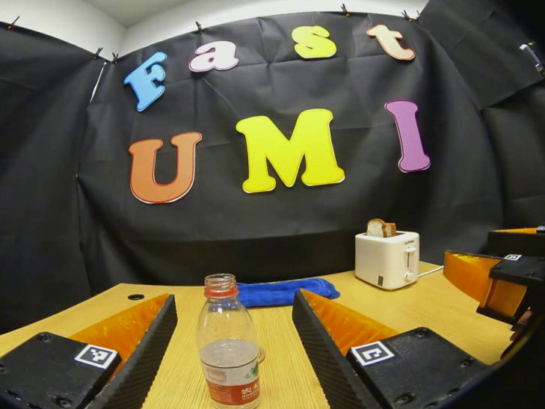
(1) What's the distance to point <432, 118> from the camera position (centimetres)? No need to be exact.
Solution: 71 cm
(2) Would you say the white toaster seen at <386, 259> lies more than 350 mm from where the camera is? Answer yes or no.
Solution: yes
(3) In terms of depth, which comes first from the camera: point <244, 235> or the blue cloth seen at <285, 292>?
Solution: the blue cloth seen at <285, 292>
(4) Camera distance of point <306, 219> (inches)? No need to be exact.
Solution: 30 in
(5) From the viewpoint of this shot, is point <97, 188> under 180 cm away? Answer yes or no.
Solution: yes
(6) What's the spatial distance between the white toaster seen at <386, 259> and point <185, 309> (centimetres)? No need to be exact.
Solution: 51 cm
